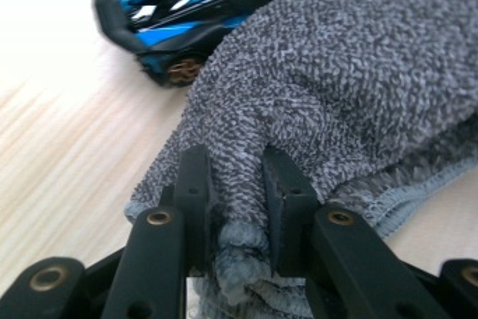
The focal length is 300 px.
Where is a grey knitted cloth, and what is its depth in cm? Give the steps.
Location: (350, 79)
Edges: (242, 27), (406, 218)
Size in pixels = √((406 - 242)² + (218 - 27)²) = 252 px
Real size ≈ 8.9 cm
Distance from the camera = focal length · real size / size in pixels = 300 · 8.9 / 252 = 10.6 cm
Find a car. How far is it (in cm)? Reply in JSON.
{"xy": [168, 21], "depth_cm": 14.5}
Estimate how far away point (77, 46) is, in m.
0.18
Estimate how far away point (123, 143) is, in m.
0.15
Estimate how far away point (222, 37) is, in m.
0.14
